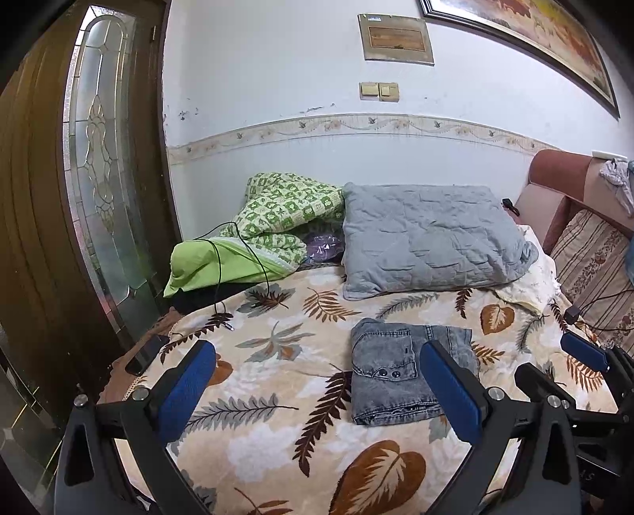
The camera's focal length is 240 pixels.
depth of pixel (418,273): 64 centimeters
pixel (128,330) depth value: 78 centimeters
pixel (486,117) / pixel (134,220) distance: 169 centimeters
pixel (285,113) camera depth: 91 centimeters
pixel (188,191) depth: 112 centimeters
pixel (134,220) z distance from camera: 83 centimeters
sensor-to-pixel (346,175) distance: 101 centimeters
pixel (486,117) z-depth: 77 centimeters
